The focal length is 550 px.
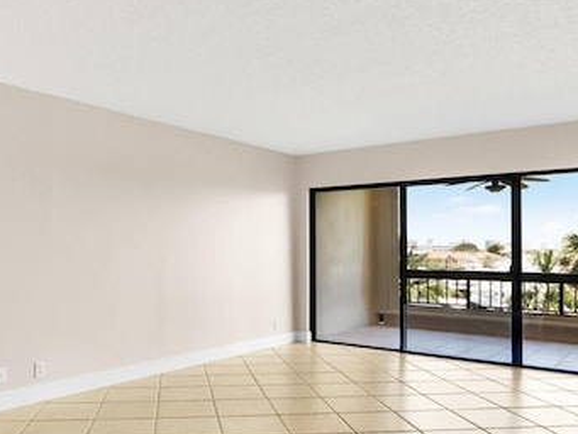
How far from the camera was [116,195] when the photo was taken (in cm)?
484

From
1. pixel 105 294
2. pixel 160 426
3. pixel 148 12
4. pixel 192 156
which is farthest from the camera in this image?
pixel 192 156

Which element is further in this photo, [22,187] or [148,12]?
[22,187]

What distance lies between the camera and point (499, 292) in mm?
6369

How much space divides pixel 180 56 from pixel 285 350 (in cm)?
401

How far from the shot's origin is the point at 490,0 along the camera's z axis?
114 inches

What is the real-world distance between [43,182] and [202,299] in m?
2.14

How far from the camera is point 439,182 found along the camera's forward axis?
20.8ft

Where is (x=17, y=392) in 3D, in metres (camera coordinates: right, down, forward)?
(-2.06, 1.33, 3.96)

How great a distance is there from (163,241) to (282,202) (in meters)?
2.13

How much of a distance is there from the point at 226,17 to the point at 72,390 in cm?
320

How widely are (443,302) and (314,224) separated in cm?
183

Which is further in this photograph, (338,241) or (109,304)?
(338,241)

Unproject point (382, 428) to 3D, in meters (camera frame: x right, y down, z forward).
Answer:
(0.60, 1.39, 3.69)

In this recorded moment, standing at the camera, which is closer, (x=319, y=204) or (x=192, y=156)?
(x=192, y=156)

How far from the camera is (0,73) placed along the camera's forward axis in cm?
376

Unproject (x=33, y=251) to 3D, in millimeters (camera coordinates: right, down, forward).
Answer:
(-2007, 271, 4129)

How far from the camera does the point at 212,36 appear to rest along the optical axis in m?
3.23

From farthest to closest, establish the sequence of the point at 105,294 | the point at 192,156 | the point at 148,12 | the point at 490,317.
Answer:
the point at 490,317 → the point at 192,156 → the point at 105,294 → the point at 148,12

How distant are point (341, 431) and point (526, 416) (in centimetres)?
141

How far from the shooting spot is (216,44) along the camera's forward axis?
3367 mm

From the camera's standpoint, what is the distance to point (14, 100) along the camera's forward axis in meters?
4.06

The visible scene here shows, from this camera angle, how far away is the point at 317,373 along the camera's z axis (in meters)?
5.30
